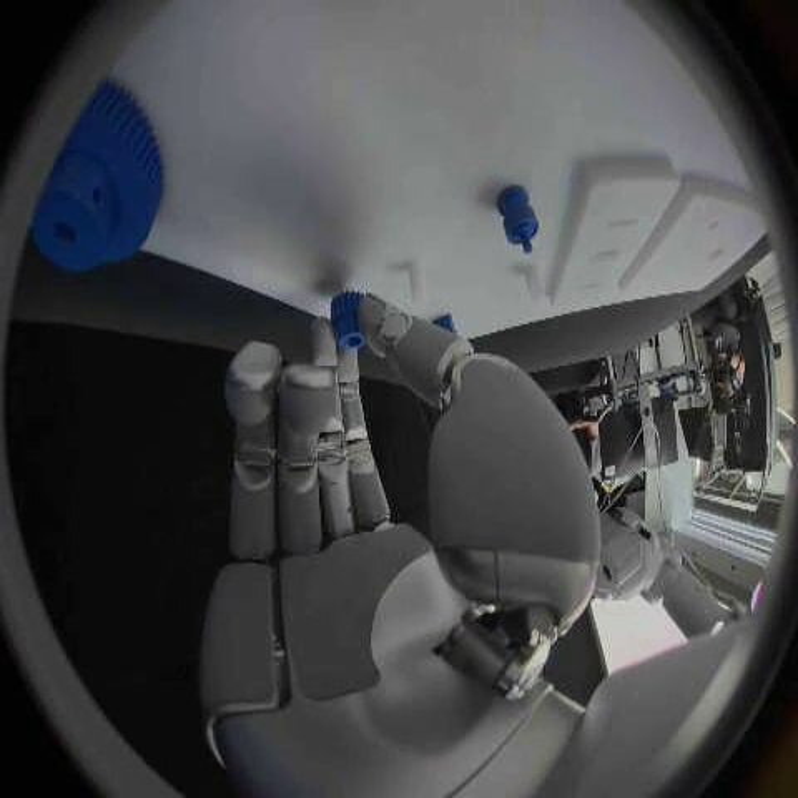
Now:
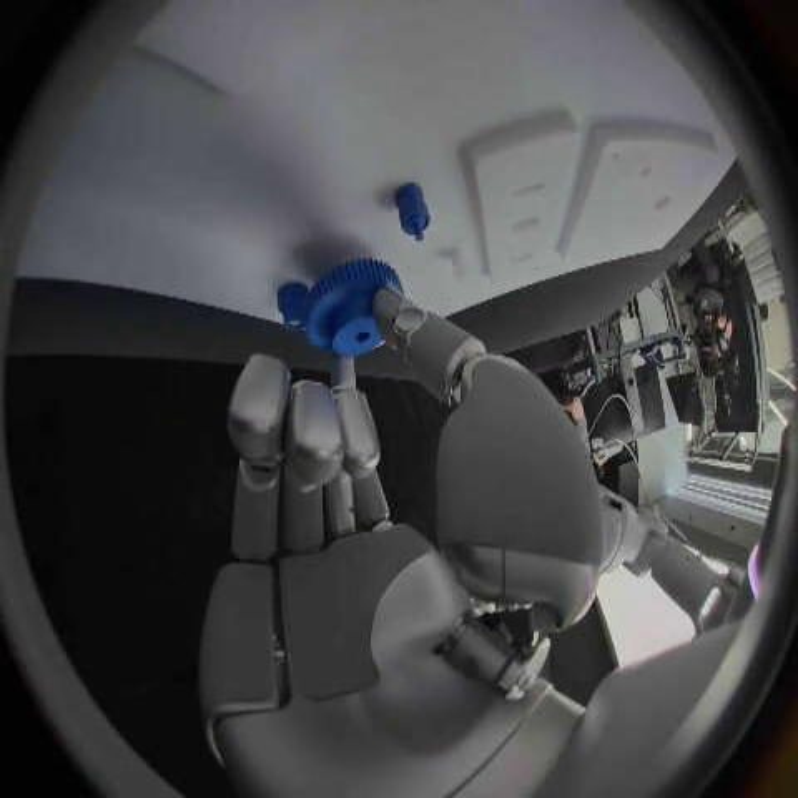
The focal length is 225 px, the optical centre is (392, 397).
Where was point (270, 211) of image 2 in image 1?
[355, 176]
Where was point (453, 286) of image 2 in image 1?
[513, 304]
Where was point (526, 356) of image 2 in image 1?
[545, 376]
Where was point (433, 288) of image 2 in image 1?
[494, 303]
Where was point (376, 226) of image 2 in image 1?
[468, 226]
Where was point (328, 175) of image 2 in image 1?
[441, 149]
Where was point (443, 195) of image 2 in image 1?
[545, 209]
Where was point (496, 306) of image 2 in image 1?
[541, 328]
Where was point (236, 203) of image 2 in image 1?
[315, 153]
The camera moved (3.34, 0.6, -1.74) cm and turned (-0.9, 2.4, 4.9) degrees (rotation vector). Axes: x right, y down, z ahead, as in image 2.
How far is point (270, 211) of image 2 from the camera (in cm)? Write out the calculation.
In image 1: (355, 176)
Lens distortion: too large to triangulate
Depth: about 7.7 cm
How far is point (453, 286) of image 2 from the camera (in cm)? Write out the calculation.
In image 1: (513, 304)
Lens distortion: too large to triangulate
Depth: about 18.2 cm
